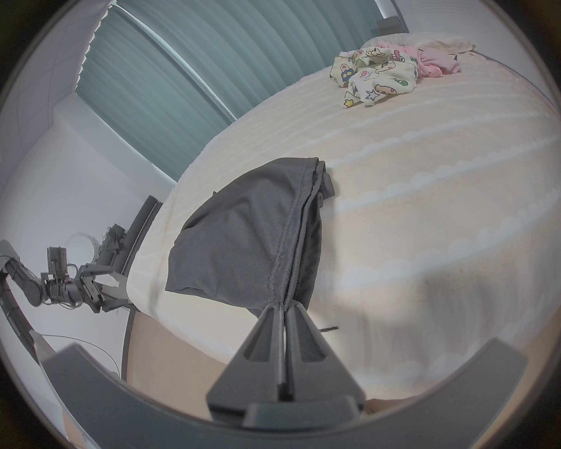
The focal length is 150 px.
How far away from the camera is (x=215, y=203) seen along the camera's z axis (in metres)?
0.237

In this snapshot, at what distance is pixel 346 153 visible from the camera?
0.616ft

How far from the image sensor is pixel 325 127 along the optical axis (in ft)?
0.829

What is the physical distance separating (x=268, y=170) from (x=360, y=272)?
0.510 feet

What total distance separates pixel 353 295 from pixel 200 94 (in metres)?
2.010

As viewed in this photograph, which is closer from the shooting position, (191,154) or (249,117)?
(249,117)

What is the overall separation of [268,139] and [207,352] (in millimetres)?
465

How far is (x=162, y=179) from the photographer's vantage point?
2.008 metres

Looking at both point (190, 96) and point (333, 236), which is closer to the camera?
point (333, 236)

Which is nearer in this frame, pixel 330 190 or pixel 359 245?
pixel 359 245

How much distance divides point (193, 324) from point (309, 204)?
0.745 ft

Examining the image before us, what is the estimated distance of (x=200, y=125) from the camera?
1499 mm

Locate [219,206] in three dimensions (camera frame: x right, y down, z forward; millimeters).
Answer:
(-96, -29, 230)

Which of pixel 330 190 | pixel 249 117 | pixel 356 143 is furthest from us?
pixel 249 117

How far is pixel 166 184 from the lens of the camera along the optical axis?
2064 millimetres

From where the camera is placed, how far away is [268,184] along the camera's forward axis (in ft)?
0.579

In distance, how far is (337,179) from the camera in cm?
17.5

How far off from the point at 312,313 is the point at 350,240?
2.77 inches

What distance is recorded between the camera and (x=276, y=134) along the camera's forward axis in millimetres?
363

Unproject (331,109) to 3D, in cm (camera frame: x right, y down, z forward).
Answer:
(11.9, -26.5, 28.5)

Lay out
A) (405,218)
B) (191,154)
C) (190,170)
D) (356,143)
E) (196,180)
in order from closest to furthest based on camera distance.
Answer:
(405,218)
(356,143)
(196,180)
(190,170)
(191,154)

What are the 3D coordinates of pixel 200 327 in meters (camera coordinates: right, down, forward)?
(-0.110, 0.140, 0.168)

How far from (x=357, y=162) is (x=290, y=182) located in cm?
9.3
